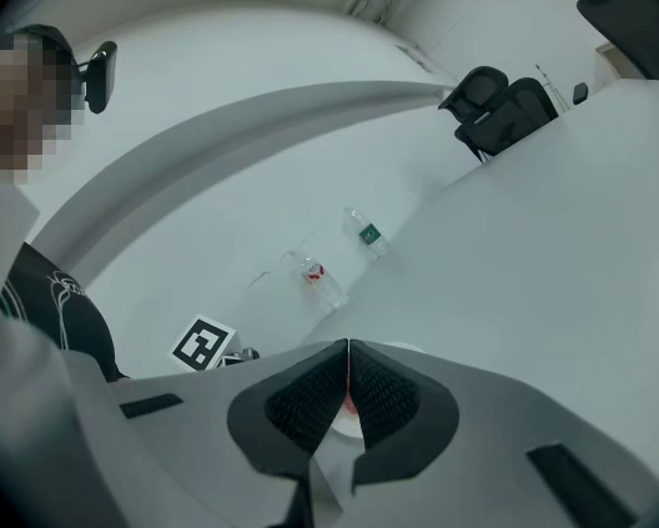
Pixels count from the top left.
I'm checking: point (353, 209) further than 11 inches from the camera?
Yes.
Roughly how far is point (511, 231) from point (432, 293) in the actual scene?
Around 162 millimeters.
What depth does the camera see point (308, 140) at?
Around 729 millimeters.
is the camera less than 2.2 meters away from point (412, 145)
Yes.
